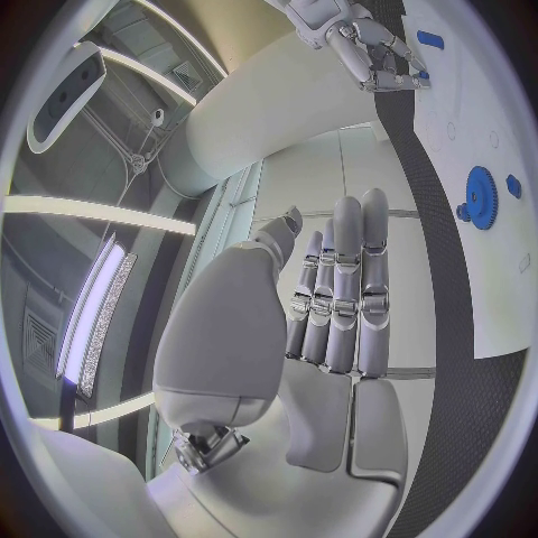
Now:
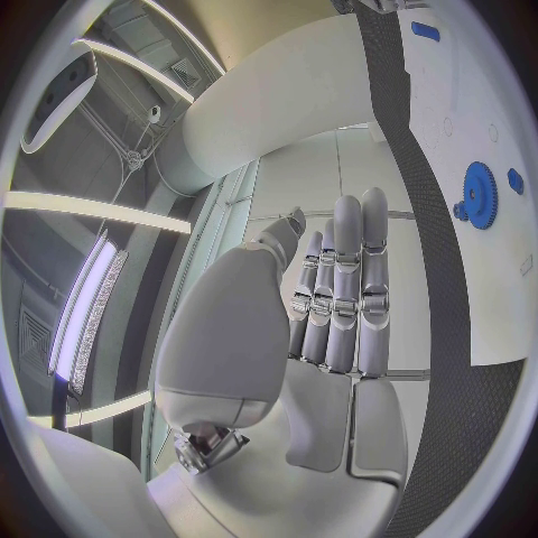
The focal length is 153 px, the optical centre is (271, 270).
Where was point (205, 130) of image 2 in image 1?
[209, 132]
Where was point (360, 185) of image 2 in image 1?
[363, 185]
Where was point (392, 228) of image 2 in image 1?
[398, 226]
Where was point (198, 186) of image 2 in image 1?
[202, 188]
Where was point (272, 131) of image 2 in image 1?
[276, 133]
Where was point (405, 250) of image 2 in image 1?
[409, 249]
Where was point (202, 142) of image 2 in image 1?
[206, 145]
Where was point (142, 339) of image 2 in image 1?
[148, 340]
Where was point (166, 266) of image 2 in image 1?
[171, 268]
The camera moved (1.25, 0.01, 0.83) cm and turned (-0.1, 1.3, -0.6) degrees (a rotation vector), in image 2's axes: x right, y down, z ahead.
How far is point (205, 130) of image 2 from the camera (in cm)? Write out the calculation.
In image 1: (209, 132)
Lens distortion: too large to triangulate
Estimated depth ≈ 100.8 cm
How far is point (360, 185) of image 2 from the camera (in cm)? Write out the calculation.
In image 1: (363, 185)
Lens distortion: too large to triangulate
Estimated depth ≈ 98.6 cm
